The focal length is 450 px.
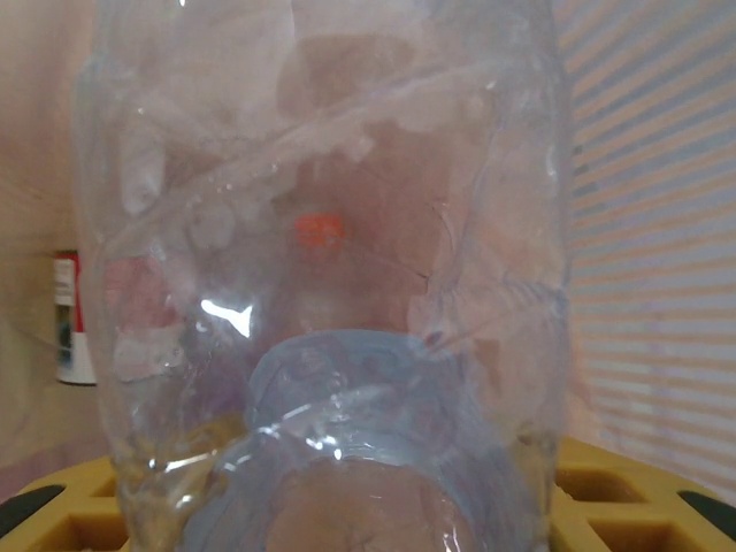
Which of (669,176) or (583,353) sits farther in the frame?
(583,353)

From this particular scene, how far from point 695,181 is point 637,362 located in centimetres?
13.3

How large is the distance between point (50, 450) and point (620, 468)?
31.2 cm

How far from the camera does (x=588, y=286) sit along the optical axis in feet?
1.26

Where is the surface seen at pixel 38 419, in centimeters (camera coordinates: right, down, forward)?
(-19.5, 8.7, 26.8)

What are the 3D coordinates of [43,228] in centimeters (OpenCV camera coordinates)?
(-20.0, -2.8, 27.8)

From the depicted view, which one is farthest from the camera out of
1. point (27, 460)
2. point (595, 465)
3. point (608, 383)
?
point (608, 383)

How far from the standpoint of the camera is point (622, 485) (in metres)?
0.07

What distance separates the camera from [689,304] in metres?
0.30

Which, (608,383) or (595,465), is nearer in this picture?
(595,465)

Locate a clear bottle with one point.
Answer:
(323, 230)

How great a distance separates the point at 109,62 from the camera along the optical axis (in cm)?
29.5

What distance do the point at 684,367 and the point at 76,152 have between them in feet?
1.36

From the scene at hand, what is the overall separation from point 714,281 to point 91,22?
437mm

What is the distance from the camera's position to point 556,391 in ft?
1.12

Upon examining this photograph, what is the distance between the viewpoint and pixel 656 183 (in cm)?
33.9

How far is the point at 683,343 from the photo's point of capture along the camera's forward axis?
295 mm

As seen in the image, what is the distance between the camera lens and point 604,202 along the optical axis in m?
0.38
